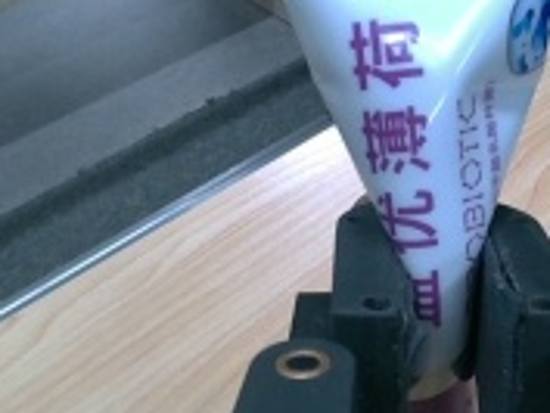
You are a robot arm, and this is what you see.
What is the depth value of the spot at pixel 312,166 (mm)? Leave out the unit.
392

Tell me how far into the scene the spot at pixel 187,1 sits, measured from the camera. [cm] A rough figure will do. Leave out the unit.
184

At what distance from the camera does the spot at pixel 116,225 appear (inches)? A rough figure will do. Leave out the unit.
50

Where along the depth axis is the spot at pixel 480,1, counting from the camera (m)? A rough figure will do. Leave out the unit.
0.07

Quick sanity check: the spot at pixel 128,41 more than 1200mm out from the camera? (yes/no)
Yes.

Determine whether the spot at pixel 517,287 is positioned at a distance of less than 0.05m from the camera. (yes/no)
No.

